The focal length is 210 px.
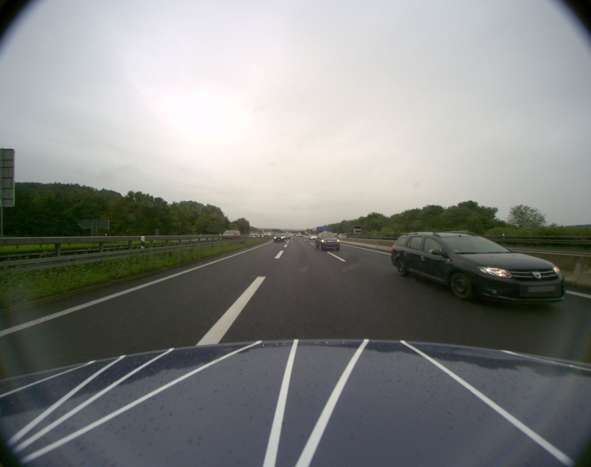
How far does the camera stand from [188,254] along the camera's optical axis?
1268 cm

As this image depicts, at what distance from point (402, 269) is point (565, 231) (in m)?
23.0

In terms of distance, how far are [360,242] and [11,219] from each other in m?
117

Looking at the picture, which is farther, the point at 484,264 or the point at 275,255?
the point at 275,255

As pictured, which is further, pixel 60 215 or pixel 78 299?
pixel 60 215

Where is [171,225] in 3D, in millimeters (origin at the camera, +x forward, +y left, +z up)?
(45344, 27408, 2228)

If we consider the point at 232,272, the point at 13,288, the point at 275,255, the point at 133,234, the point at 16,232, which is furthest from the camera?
the point at 16,232

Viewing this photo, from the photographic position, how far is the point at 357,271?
8.85 meters

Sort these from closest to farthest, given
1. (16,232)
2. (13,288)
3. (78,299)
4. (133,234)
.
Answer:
(13,288) < (78,299) < (133,234) < (16,232)

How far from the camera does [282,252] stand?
19090 mm

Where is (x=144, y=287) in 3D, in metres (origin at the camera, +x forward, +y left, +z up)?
(7.00, 5.14, -1.75)

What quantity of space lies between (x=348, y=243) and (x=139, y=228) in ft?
128

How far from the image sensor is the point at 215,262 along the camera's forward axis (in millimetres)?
12843

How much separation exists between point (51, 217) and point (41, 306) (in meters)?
111

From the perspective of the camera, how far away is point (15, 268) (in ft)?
16.6

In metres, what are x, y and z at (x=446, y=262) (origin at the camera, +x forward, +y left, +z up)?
(5.37, -3.87, -0.69)

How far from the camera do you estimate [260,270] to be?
9.70 meters

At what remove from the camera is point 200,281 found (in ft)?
25.7

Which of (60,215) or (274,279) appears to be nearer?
(274,279)

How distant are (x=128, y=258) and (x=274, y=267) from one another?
20.0 ft

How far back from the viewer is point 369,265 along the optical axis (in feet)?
34.1

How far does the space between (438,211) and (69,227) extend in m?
138

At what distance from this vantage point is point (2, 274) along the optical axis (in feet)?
15.6
